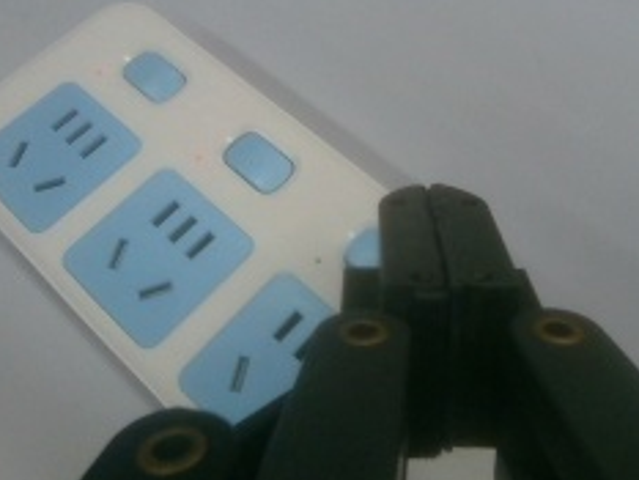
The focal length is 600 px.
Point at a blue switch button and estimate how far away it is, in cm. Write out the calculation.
Position in the image: (256, 160)
Opposite edges: (244, 179), (273, 146)
Apparent size = √((273 − 244)² + (179 − 146)²) = 44 px
Physical size ≈ 1.1 cm
Distance from the camera = focal length × physical size ÷ apparent size = 600 × 1.1 ÷ 44 = 15.0 cm
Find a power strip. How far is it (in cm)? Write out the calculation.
Position in the image: (185, 209)
Opposite edges: (69, 303), (270, 102)
Apparent size = √((270 − 69)² + (303 − 102)²) = 284 px
Physical size ≈ 6.9 cm
Distance from the camera = focal length × physical size ÷ apparent size = 600 × 6.9 ÷ 284 = 14.6 cm
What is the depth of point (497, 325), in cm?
8.1
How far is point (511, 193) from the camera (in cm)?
17.9
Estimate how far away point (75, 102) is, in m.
0.159
